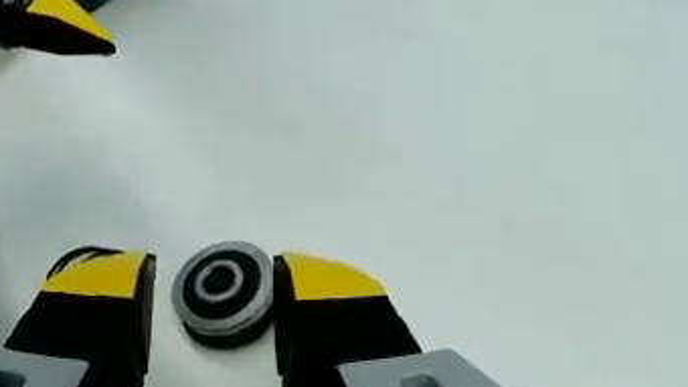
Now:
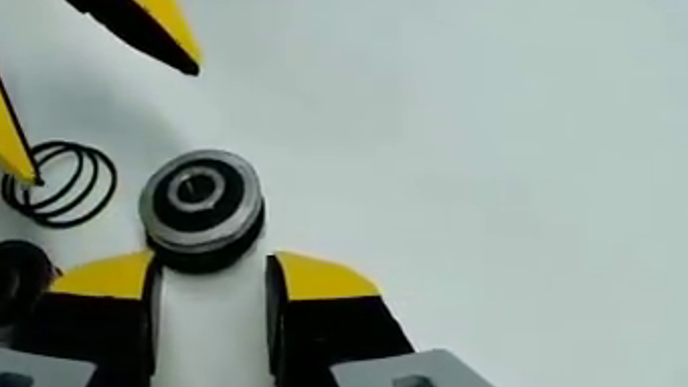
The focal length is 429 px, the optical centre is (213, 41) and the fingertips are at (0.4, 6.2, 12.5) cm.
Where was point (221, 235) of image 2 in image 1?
[244, 317]
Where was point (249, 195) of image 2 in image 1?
[265, 277]
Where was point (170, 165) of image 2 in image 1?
[194, 260]
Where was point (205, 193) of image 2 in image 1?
[227, 283]
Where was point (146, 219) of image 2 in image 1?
[178, 308]
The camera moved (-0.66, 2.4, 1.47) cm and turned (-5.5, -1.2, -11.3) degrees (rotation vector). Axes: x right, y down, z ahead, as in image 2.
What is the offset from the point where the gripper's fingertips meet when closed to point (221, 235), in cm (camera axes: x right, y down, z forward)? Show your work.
Same point in image 1: (244, 317)
Lens distortion: too large to triangulate
Depth ≈ 12.3 cm
Right of the camera ≈ 0.3 cm
Down from the camera ≈ 6.0 cm
Offset = (right, down, depth) - fingertips = (0.3, 6.0, 12.3) - (0.4, 6.2, 12.5) = (-0.1, -0.2, -0.2) cm
Between the fingers? yes
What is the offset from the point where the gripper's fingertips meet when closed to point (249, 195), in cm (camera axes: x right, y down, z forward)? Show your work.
Same point in image 1: (265, 277)
Lens distortion: too large to triangulate
Depth ≈ 13.2 cm
Right of the camera ≈ 1.2 cm
Down from the camera ≈ 5.0 cm
Offset = (right, down, depth) - fingertips = (1.2, 5.0, 13.2) - (0.4, 6.2, 12.5) = (0.8, -1.2, 0.7) cm
Between the fingers? maybe
